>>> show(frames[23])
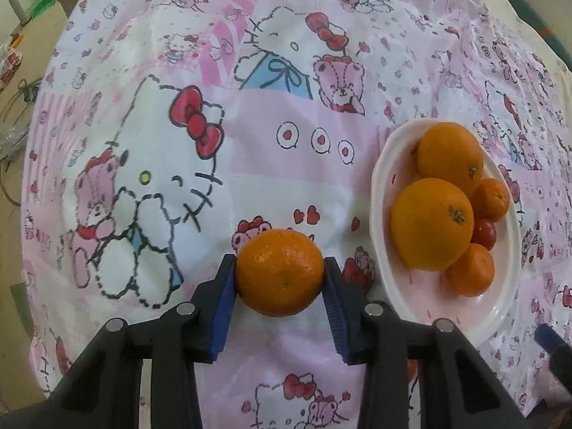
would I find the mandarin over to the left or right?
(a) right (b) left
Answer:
(a)
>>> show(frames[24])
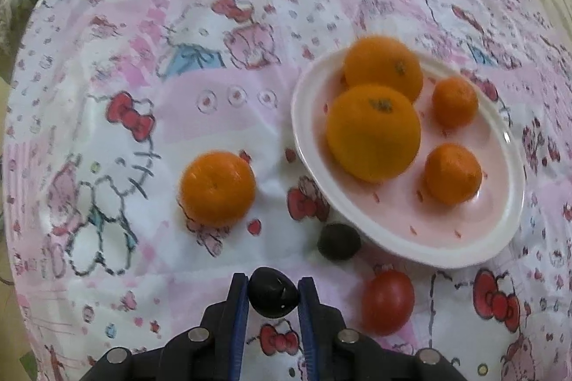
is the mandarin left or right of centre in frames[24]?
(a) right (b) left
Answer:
(a)
